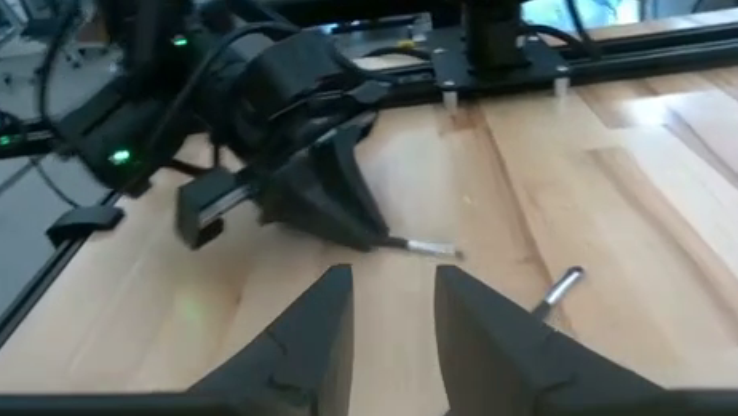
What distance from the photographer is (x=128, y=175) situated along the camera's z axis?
1.108 feet

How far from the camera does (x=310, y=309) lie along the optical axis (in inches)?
3.17

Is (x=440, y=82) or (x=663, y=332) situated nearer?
(x=663, y=332)

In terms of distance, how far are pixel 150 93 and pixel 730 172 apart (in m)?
0.397

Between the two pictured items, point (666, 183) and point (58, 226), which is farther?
point (58, 226)

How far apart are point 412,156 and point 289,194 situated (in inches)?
5.90

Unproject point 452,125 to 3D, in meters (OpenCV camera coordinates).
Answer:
(0.077, -0.077, 0.483)

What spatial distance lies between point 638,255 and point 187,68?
305 mm

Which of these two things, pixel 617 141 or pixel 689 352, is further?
pixel 617 141

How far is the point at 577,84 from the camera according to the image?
1.700ft

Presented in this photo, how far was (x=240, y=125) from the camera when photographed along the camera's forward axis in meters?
0.325

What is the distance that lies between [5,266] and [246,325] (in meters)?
2.090

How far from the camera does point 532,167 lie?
0.402 metres

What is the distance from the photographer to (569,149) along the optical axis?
0.417 meters

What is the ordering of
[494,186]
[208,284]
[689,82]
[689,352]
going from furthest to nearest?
[689,82], [494,186], [208,284], [689,352]

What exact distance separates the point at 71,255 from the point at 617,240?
1.266 ft

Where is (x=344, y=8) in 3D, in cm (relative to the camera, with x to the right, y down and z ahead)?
(-4.0, -31.3, 80.4)

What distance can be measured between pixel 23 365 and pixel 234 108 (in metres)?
0.197

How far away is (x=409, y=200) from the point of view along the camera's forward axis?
15.21 inches

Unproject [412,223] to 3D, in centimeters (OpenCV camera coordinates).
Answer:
(3.0, 1.0, 36.2)

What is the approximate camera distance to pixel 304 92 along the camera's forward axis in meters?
0.310

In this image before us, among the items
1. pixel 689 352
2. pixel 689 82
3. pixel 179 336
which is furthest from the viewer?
pixel 689 82

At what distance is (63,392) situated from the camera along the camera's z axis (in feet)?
0.903
